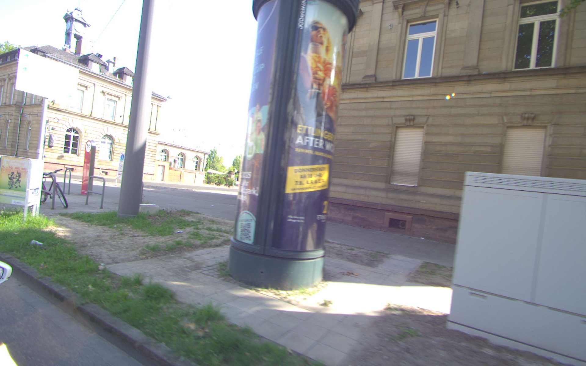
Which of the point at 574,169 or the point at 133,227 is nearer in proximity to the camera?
the point at 133,227

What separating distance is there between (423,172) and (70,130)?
39.1 meters

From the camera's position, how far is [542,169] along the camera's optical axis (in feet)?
30.2

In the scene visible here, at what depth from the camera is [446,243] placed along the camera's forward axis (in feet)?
32.6

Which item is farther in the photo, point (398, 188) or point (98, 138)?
point (98, 138)

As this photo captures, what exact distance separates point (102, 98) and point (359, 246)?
35716 millimetres

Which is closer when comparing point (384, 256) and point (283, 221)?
point (283, 221)

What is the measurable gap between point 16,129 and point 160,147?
657 inches

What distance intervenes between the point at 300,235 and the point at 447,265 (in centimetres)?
407

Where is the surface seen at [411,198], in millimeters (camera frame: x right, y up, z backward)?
(4229, -245, -10830)

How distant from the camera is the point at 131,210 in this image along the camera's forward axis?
23.7 feet

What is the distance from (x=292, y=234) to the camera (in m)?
4.18

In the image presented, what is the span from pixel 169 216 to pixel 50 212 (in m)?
2.72

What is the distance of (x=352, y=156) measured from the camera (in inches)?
475

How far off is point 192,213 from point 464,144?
9.37 m

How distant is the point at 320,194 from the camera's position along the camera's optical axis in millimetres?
4389

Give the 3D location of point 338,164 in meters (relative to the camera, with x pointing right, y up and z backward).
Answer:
(1.79, 1.05, -12.33)

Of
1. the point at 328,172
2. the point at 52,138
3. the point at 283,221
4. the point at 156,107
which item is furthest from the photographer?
the point at 156,107

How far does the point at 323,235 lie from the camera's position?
4556 mm

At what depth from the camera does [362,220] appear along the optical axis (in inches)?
459

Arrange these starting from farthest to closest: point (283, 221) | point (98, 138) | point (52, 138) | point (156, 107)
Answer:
point (156, 107)
point (98, 138)
point (52, 138)
point (283, 221)

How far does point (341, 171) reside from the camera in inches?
484

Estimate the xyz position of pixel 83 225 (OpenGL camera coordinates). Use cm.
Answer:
(-453, -71, -646)
